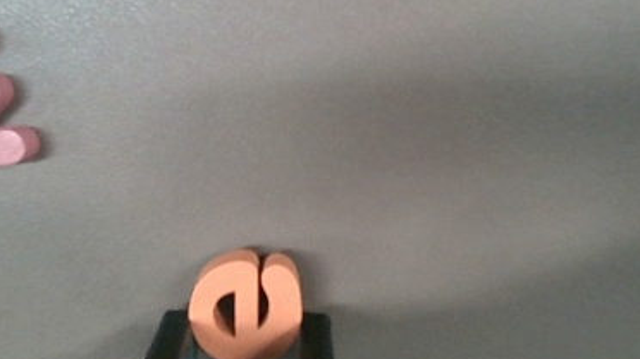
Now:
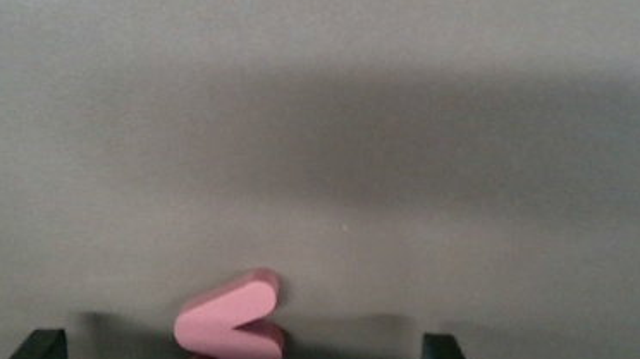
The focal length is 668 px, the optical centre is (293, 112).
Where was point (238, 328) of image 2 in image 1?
out of view
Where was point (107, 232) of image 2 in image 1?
out of view
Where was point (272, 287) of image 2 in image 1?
out of view
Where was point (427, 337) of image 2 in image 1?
on the gripper
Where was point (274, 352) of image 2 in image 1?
out of view
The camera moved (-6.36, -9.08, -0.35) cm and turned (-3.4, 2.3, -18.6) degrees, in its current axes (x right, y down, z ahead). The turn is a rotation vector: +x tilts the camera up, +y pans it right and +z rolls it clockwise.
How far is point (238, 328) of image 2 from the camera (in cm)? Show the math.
Match in image 1: out of view, so can't triangulate
Estimated depth ~ 15.0 cm
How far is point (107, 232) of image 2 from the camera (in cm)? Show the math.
Match in image 1: out of view, so can't triangulate
Estimated depth ~ 15.6 cm
